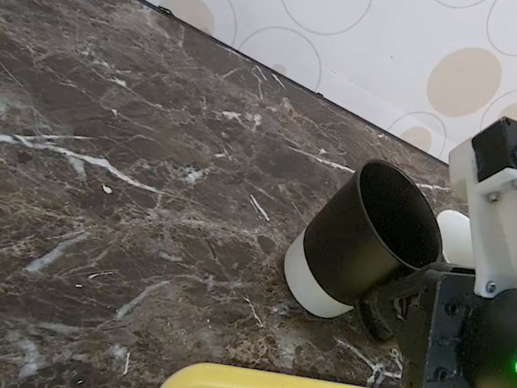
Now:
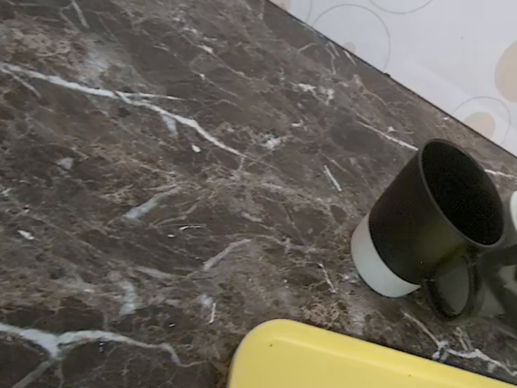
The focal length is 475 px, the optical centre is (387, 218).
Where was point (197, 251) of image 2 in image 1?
[109, 299]
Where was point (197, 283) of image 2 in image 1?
[109, 334]
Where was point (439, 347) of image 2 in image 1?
[374, 371]
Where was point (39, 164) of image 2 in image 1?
out of view
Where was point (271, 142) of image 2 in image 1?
[192, 175]
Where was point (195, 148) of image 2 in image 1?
[107, 189]
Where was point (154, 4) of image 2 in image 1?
[60, 38]
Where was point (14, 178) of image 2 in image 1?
out of view
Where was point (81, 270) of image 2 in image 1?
out of view
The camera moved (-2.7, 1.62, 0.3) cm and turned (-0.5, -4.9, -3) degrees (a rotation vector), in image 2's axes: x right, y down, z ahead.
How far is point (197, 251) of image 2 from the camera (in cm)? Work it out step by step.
Match in image 1: (109, 299)
Lens distortion: small, but non-square pixels can throw off triangulation
Depth by eye ≈ 30.5 cm
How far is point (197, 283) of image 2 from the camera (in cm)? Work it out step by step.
Match in image 1: (109, 334)
Lens distortion: small, but non-square pixels can throw off triangulation
Depth by eye ≈ 29.4 cm
